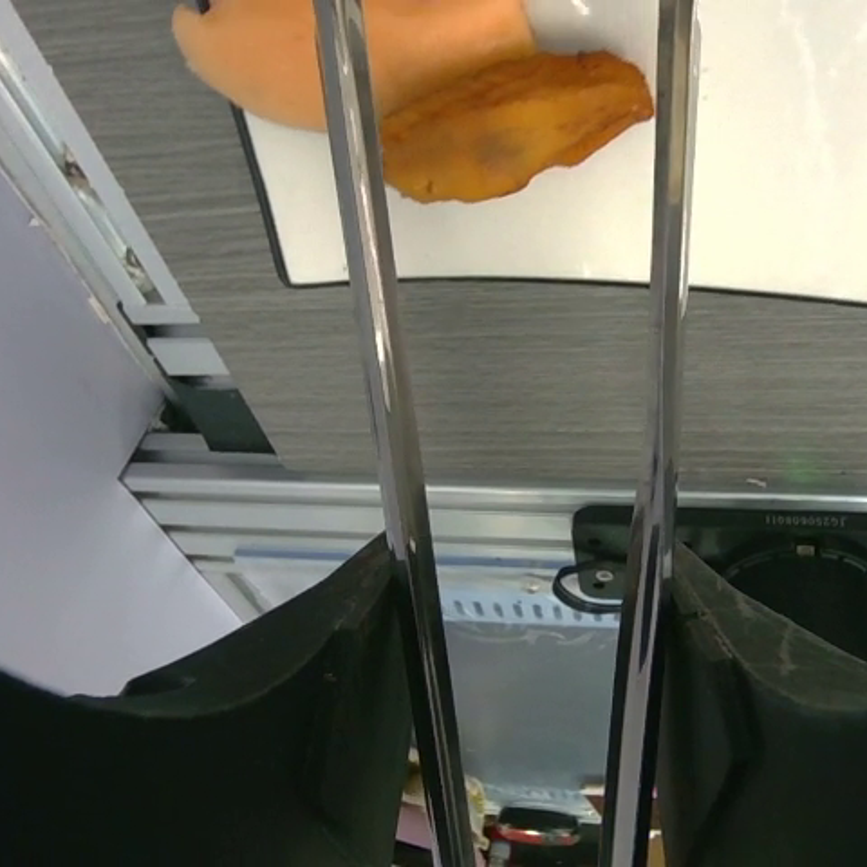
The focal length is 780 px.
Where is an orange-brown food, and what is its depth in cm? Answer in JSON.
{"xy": [499, 120], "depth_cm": 17.8}
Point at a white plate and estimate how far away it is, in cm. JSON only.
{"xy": [860, 163], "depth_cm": 19.1}
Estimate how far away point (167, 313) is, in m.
0.309
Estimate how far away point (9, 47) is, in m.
0.215
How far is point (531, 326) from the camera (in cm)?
26.8
